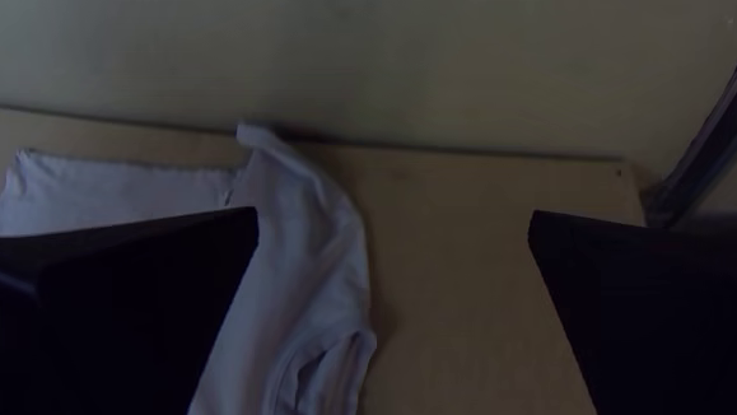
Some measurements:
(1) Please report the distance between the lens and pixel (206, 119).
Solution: I'd say 59.4 centimeters.
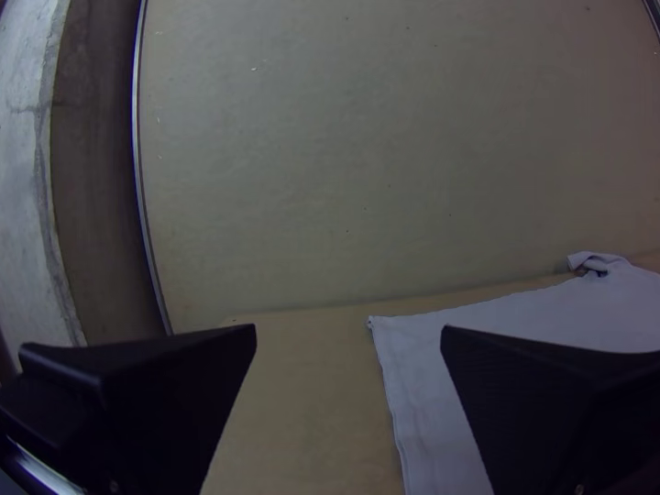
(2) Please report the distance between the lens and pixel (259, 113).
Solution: I'd say 53.4 centimeters.
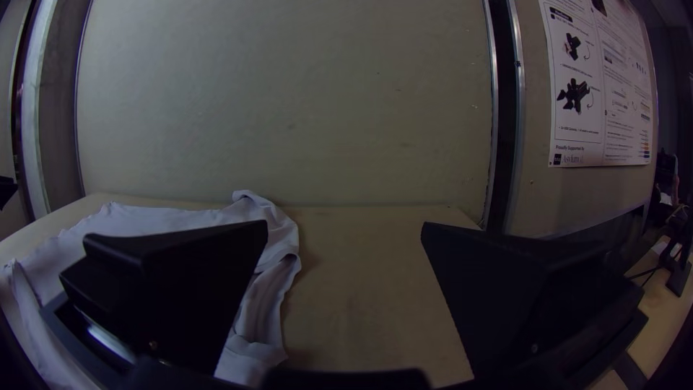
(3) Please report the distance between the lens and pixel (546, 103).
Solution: I'd say 50.9 centimeters.
